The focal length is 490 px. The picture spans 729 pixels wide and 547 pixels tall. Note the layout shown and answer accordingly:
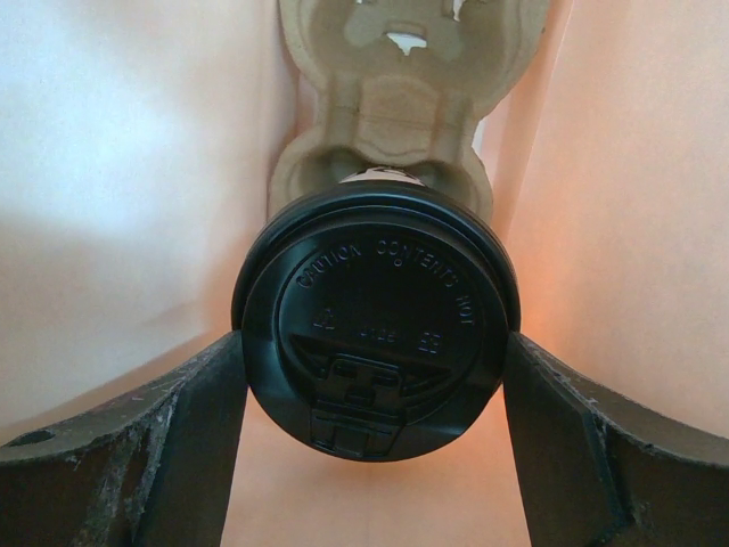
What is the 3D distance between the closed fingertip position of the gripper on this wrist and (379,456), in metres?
0.034

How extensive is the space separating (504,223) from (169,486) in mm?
213

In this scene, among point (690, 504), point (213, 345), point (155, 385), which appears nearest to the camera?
point (690, 504)

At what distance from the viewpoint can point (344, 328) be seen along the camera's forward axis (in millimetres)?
142

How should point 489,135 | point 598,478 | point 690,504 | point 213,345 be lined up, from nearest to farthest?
point 690,504 → point 598,478 → point 213,345 → point 489,135

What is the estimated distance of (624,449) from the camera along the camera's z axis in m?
0.072

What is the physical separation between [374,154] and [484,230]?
0.081 metres

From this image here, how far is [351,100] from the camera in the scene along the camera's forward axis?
19.7 cm

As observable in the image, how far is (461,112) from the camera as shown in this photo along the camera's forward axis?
0.638ft

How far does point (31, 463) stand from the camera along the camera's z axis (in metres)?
0.058

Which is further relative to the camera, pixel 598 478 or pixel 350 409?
pixel 350 409

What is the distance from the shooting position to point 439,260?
0.134 m

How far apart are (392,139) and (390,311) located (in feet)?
0.297

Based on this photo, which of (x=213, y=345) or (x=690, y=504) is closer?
(x=690, y=504)

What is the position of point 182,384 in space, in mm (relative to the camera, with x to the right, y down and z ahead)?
(-37, 23, 103)

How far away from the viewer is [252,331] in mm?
143

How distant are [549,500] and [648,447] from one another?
0.043m

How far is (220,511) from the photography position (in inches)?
4.64

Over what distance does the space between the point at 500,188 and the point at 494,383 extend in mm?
143

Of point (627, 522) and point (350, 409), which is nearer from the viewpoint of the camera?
point (627, 522)

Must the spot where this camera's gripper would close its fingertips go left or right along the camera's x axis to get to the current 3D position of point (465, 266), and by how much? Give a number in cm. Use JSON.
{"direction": "right", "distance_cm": 2.3}

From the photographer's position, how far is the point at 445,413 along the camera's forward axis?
5.75 inches

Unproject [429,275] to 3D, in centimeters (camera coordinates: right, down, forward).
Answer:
(1.8, 0.1, 13.6)

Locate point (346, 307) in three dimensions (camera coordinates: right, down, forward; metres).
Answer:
(-0.005, 0.010, 0.140)

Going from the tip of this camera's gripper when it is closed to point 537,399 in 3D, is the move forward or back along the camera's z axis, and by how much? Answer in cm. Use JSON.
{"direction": "back", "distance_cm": 3.6}

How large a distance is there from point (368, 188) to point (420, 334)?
44mm

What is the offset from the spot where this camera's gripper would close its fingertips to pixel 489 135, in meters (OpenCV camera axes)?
(0.060, -0.092, 0.100)
